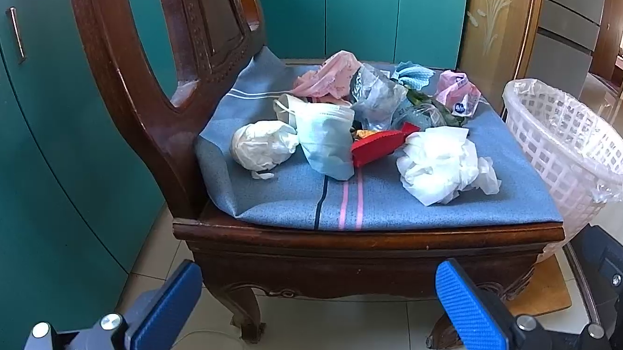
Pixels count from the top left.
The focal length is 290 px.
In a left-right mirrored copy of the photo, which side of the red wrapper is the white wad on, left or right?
Right.
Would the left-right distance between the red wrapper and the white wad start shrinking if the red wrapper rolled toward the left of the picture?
Yes.
